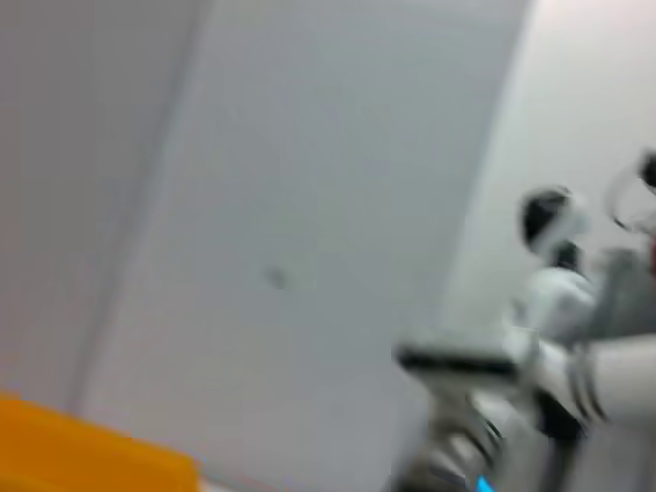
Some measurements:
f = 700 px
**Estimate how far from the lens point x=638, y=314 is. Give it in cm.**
205.8 centimetres

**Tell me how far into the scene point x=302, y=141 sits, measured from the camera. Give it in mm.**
883 millimetres

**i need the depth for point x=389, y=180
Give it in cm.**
87.8 centimetres

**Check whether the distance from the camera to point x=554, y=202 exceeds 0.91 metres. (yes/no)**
Yes

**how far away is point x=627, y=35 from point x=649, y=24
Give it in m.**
0.084 metres

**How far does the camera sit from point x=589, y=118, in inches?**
99.5 inches

